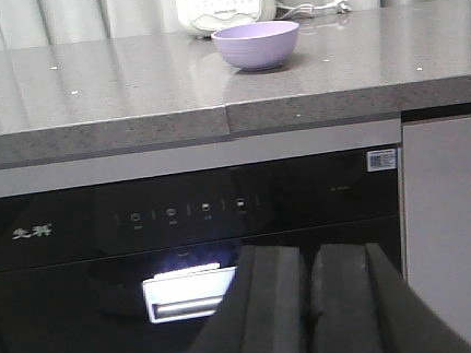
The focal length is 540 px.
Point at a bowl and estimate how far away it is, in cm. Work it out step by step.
Pixel: (257, 46)
Endpoints: (219, 50), (295, 42)
Size in pixels = √((295 − 219)² + (50 − 42)²) = 76 px
True size ≈ 11.3 cm
Depth = focal length × true size / size in pixels = 540 × 11.3 / 76 = 80.3 cm
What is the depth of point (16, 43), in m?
1.255
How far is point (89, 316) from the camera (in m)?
0.786
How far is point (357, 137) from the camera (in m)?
0.722
